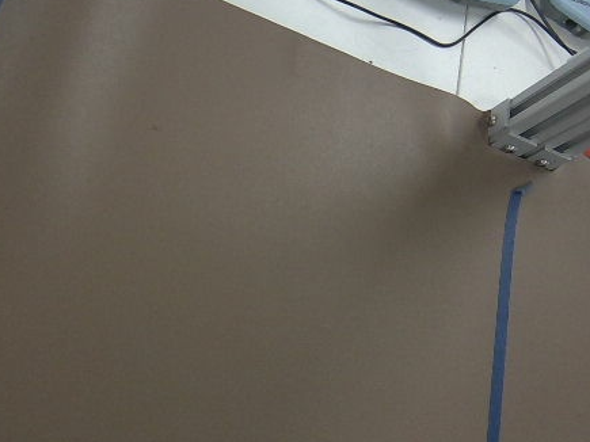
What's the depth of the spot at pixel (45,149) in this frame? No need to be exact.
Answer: 37 centimetres
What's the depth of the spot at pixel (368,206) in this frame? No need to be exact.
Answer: 45 centimetres
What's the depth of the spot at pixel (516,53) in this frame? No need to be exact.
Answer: 72 centimetres
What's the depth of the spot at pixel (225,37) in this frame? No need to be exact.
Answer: 44 centimetres
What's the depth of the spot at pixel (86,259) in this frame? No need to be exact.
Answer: 36 centimetres
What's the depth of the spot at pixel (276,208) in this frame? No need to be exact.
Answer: 42 centimetres
